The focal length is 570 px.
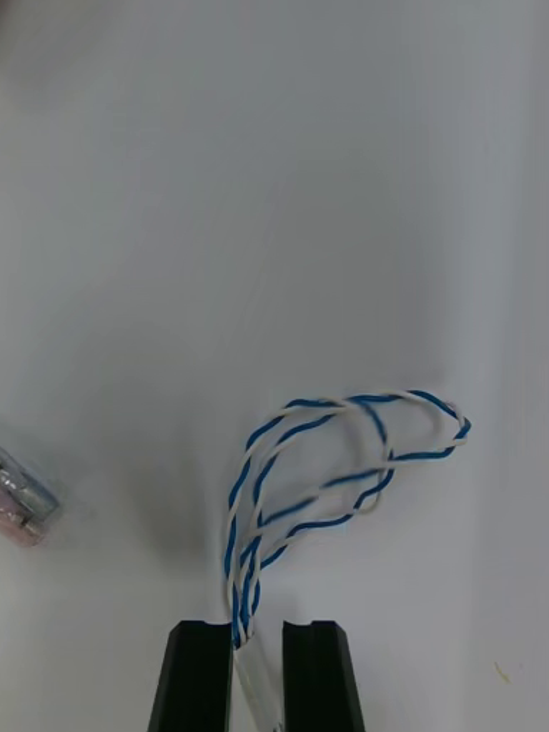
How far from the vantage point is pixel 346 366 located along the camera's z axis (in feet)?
0.362

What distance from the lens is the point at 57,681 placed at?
124 mm

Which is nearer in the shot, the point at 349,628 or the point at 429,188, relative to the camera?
the point at 429,188

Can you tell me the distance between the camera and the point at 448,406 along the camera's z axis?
0.114m

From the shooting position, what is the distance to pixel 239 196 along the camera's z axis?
101 millimetres

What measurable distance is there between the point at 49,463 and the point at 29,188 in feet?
0.173

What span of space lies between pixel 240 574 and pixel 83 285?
68 mm

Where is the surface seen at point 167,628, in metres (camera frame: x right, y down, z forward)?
(-0.023, 0.057, 0.123)

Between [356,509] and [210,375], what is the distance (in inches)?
1.65

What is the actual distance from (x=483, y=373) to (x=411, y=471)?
25 millimetres

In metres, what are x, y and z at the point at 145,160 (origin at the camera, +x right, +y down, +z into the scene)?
(-0.023, -0.036, 0.098)

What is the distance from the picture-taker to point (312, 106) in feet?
0.321

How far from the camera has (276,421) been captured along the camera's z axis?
0.368ft

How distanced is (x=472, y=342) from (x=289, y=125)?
54 mm

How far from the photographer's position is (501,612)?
0.128 metres

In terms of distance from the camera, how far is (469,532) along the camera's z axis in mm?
122

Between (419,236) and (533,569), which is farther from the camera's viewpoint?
(533,569)

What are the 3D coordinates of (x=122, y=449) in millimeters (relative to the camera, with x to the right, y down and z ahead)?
(-30, 17, 111)

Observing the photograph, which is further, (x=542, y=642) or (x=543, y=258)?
(x=542, y=642)

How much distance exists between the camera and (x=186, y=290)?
10.4 centimetres

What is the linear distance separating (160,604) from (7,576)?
0.033 m
